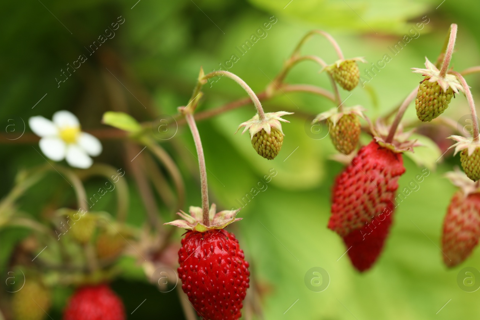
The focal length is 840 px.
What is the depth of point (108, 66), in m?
0.207
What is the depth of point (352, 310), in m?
0.213
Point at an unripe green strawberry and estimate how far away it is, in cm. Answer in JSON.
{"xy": [434, 91], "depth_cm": 11.3}
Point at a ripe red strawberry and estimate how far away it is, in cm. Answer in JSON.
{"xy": [213, 267], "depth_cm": 12.0}
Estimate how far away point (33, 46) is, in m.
0.204
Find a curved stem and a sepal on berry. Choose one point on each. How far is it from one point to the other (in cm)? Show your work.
Curved stem: pixel (201, 166), depth ≈ 11.8 cm
Sepal on berry: pixel (198, 219), depth ≈ 12.5 cm
Difference in the image plane ≈ 0.8 cm
Depth difference = 12.5 − 11.8 = 0.7 cm
Straight-line distance = √(difference in the image plane² + depth difference²) = √(0.8² + 0.7²) = 1.1 cm
